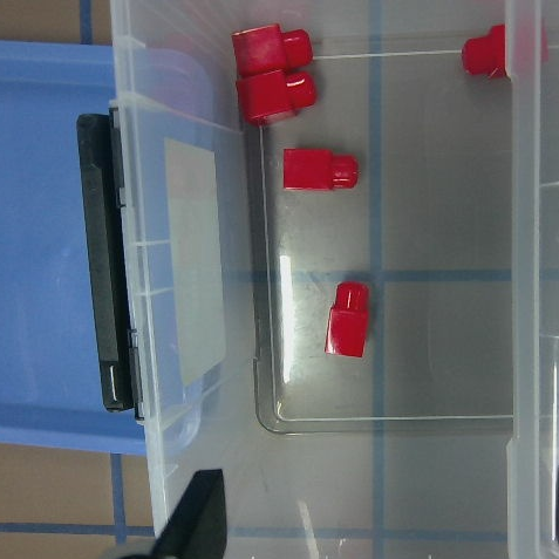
To center the red block at <309, 169> on the tool axis, the gripper moves 4.1cm to the left and 11.5cm up.
Measured along the approach axis, the fingertips are short of the red block at <309, 169> by 26.6cm.
